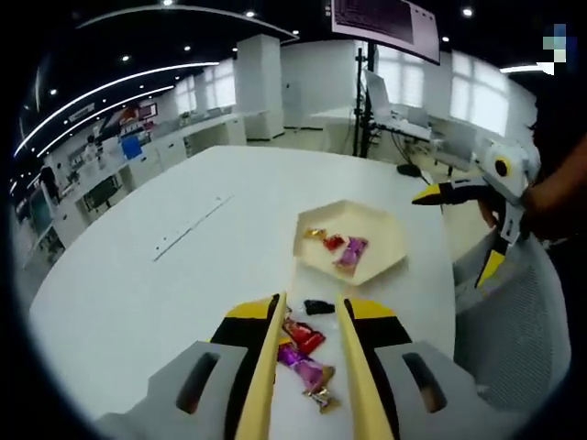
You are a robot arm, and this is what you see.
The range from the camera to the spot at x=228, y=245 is 37.2 cm.
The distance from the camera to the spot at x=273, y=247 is 36.6 cm.
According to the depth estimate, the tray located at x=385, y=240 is 35.8 cm from the camera.
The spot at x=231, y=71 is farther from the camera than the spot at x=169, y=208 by 323.5 cm.
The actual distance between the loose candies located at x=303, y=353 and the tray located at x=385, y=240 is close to 25.7 cm.
